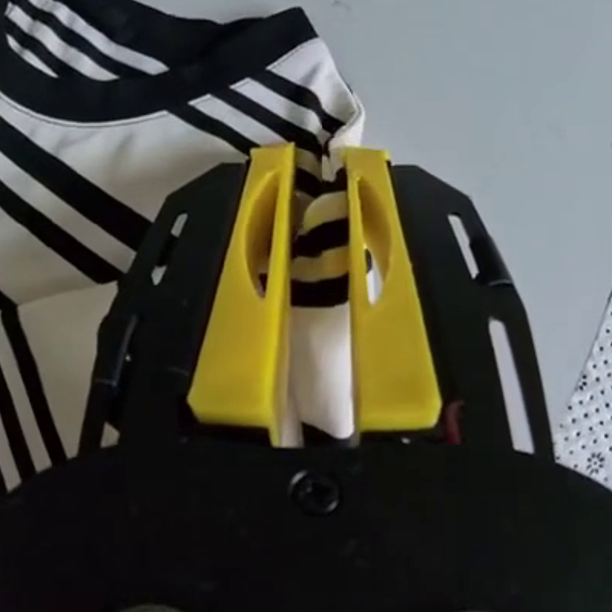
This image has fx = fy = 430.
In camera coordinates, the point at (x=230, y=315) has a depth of 8cm.
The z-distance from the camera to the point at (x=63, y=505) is 5cm.
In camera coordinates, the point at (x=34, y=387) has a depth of 15cm.
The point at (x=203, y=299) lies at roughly 8cm from the camera.
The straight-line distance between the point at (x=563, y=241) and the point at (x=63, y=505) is 20cm.
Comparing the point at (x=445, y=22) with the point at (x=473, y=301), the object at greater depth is the point at (x=445, y=22).
